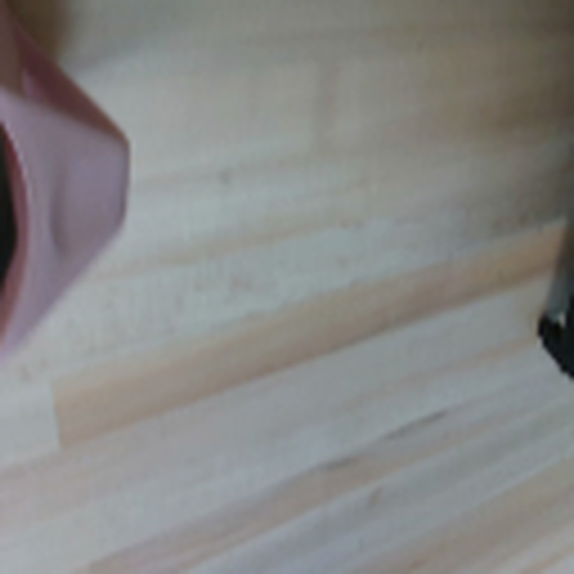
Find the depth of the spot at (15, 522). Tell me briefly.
The distance from the camera to the spot at (15, 522) is 308 millimeters.

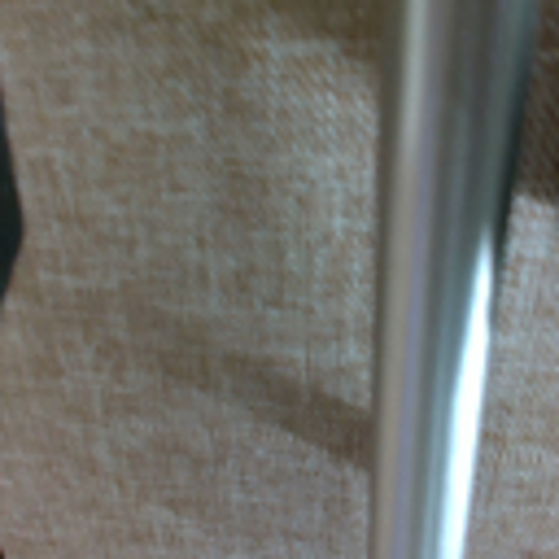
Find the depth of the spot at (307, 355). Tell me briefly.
The distance from the camera to the spot at (307, 355) is 95 millimeters.

